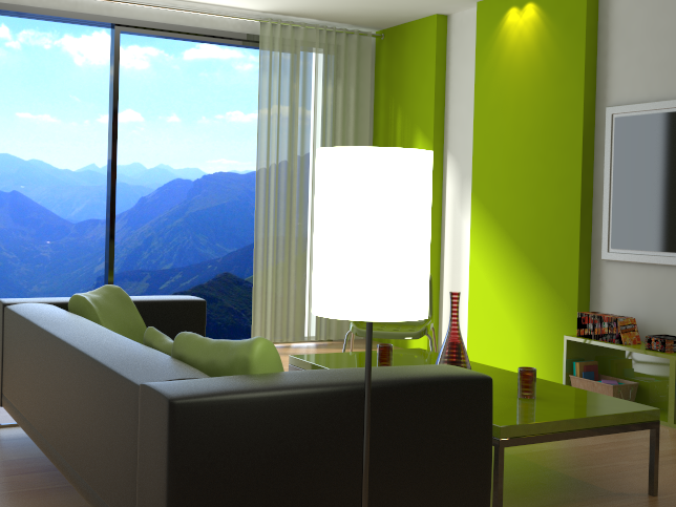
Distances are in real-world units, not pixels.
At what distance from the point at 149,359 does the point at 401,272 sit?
1037mm

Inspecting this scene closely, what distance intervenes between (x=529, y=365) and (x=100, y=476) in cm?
393

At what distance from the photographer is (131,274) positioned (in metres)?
13.1

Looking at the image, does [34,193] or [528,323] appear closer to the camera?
[528,323]

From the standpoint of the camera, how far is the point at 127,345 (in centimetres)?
309

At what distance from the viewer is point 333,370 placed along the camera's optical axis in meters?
2.72

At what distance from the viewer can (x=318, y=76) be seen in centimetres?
754

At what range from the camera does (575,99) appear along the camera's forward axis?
5833 mm

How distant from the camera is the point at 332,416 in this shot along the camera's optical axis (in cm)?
250

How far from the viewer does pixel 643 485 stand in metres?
3.89

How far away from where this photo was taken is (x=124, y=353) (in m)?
2.94

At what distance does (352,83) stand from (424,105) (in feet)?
2.39

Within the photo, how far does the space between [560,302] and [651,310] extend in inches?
25.7

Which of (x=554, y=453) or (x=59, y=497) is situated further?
(x=554, y=453)

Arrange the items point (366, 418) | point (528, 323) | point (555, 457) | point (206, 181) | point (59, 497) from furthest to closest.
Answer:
point (206, 181) → point (528, 323) → point (555, 457) → point (59, 497) → point (366, 418)

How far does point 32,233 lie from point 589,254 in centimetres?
886

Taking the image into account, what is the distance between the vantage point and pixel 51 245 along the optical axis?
1273cm

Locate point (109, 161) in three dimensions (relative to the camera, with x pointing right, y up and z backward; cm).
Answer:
(-171, 69, -692)

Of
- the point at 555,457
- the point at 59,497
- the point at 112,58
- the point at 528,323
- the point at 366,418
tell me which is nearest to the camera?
the point at 366,418

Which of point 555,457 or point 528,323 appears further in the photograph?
point 528,323

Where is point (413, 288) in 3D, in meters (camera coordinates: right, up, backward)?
(0.17, -0.08, -2.15)

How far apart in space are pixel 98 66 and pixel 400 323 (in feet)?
28.1

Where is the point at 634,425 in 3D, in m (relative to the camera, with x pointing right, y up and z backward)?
(1.15, -0.67, -3.67)
